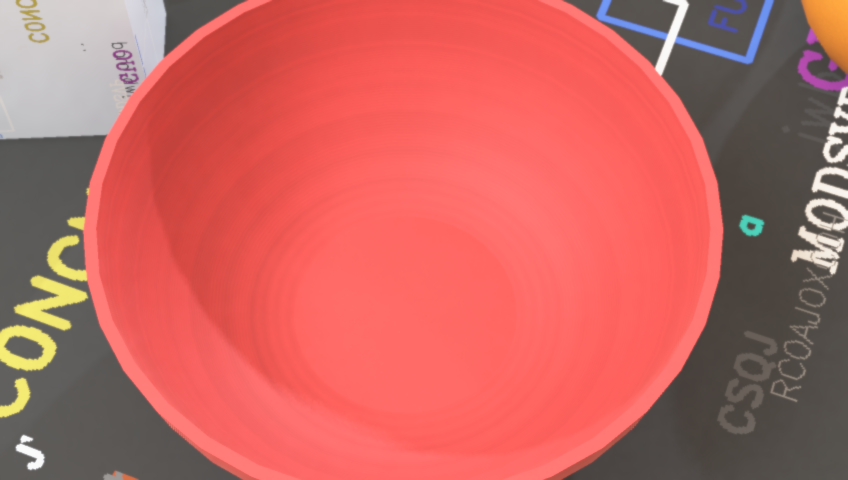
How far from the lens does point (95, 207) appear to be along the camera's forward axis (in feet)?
1.141

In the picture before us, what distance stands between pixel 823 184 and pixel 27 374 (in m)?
0.231

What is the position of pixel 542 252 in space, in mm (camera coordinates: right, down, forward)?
(33, 3, 401)

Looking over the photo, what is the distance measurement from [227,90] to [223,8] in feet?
0.237

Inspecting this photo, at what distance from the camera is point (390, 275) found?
0.400 meters

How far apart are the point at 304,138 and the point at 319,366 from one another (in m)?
0.066

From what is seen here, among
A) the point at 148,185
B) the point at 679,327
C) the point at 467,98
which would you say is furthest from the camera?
the point at 467,98

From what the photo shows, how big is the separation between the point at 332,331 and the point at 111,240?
6.8 cm

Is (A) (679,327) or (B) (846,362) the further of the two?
(B) (846,362)

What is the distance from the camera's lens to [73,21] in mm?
384

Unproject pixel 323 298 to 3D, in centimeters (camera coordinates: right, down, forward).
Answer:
(-2.8, 1.6, 39.6)

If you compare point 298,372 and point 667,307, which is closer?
point 667,307

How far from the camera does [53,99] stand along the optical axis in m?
0.412

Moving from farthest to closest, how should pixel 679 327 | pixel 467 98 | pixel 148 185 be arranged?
pixel 467 98 > pixel 148 185 > pixel 679 327

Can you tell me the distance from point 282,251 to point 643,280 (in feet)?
0.329

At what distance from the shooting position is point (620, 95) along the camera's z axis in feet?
1.252

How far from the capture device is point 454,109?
0.409 metres

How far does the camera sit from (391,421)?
37.6 centimetres

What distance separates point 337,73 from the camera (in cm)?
40.4

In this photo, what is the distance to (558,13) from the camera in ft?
1.251

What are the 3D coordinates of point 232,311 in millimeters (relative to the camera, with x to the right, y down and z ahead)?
(-51, 19, 387)

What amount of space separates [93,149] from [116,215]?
0.238 feet

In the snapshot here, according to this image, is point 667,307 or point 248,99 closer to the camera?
point 667,307
